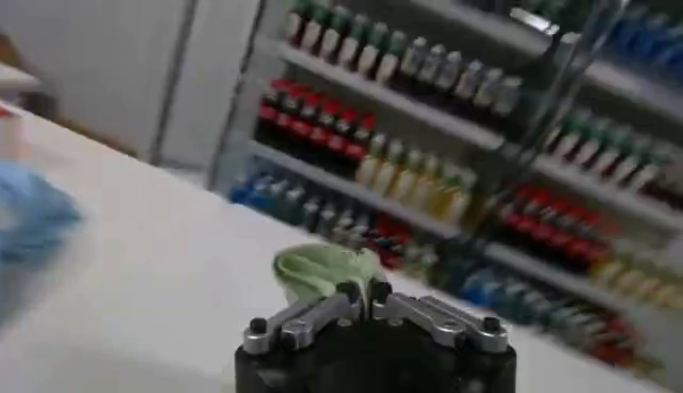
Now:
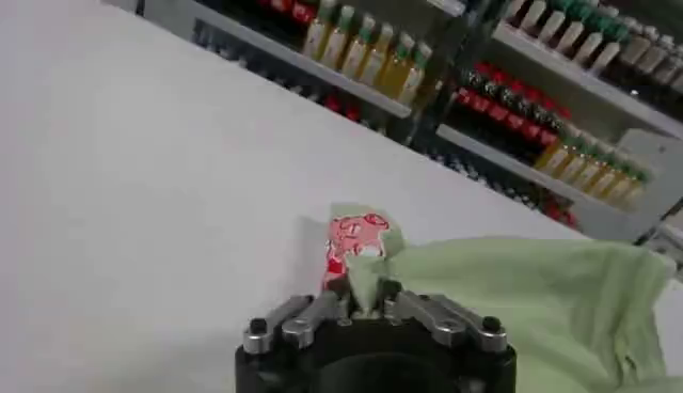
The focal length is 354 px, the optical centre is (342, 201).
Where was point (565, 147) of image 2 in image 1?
[614, 262]
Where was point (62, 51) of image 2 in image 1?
[231, 289]
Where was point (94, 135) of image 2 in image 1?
out of view
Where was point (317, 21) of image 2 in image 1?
[368, 157]
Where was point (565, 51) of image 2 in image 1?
[599, 174]
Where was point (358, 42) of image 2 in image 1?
[406, 173]
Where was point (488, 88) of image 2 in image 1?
[530, 209]
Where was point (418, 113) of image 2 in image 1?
[466, 236]
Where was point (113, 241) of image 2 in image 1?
out of view
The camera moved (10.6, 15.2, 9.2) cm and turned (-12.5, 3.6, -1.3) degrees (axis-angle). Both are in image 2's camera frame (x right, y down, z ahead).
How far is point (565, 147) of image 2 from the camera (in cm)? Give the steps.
Match in image 1: (614, 262)
Lens distortion: small
Without the rotation = (614, 262) rotated by (12.5, -3.6, 1.3) degrees = (576, 189)
Disparity in y = 189 − 147 = 42 px
Pixels from centre = 189 − 201 = -12 px
Depth = (focal length × move down − pixels from centre × move ahead) / disparity = (354 × 15.2 − (-12) × 9.2) / 42 = (5380.8 − (-110.4)) / 42 = 5491.2 / 42 = 130.7 cm
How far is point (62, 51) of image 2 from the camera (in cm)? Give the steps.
Match in image 1: (231, 289)
Lens distortion: small
Without the rotation = (231, 289) rotated by (12.5, -3.6, 1.3) degrees = (209, 208)
Disparity in y = 208 − 51 = 157 px
Pixels from centre = 208 − 201 = 7 px
Depth = (focal length × move down − pixels from centre × move ahead) / disparity = (354 × 15.2 − 7 × 9.2) / 157 = (5380.8 − 64.4) / 157 = 5316.4 / 157 = 33.9 cm
